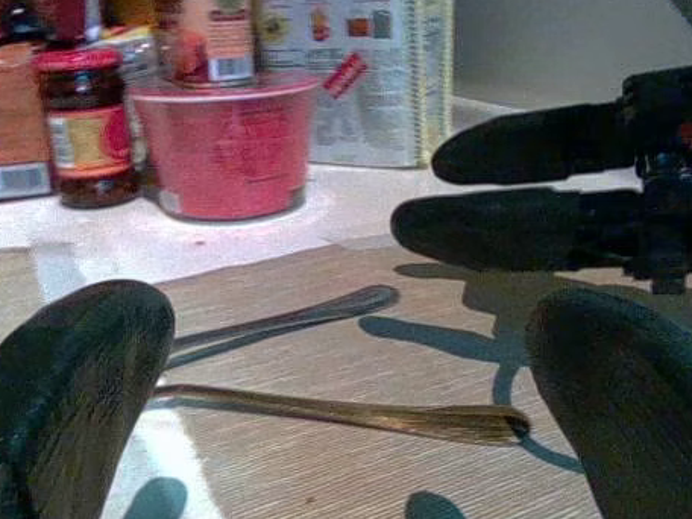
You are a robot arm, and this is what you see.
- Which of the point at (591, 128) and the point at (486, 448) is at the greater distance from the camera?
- the point at (591, 128)
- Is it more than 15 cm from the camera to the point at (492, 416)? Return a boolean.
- true
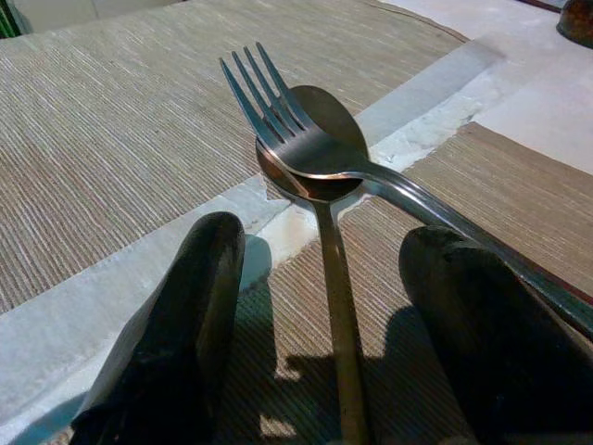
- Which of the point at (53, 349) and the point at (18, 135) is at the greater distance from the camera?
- the point at (18, 135)
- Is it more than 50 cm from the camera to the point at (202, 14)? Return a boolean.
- false
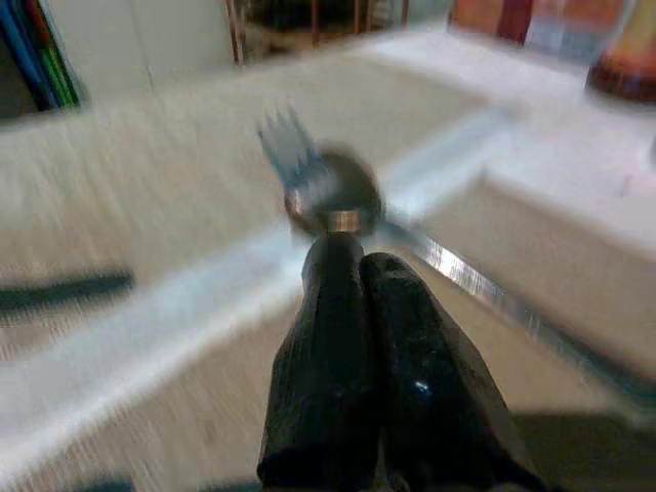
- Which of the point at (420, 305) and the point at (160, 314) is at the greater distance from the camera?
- the point at (160, 314)
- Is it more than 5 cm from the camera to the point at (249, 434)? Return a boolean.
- true
